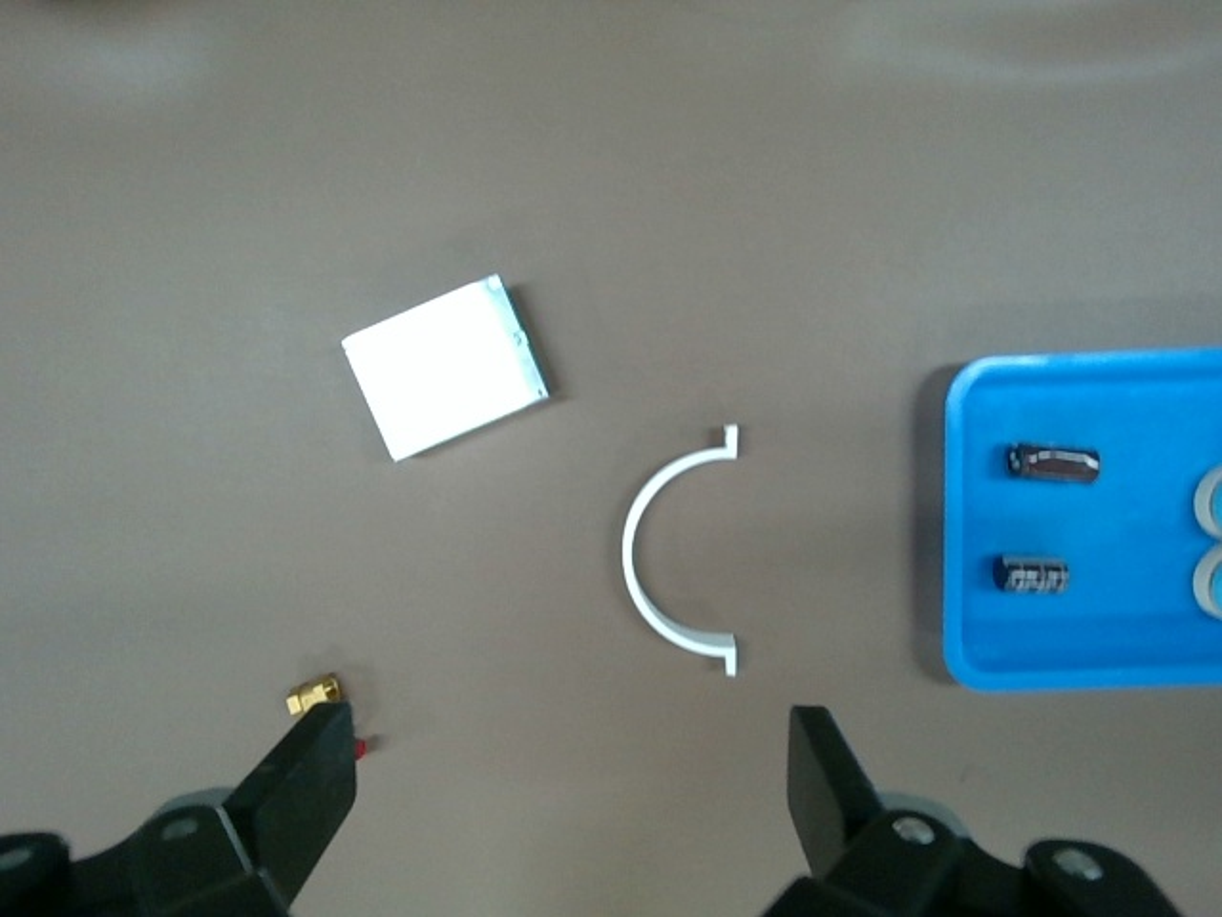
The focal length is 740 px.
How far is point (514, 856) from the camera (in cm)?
63.9
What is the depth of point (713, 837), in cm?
63.5
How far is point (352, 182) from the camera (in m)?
0.581
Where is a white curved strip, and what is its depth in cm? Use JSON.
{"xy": [715, 644], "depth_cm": 59.6}
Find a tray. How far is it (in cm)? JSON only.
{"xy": [1127, 625], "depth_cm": 60.8}
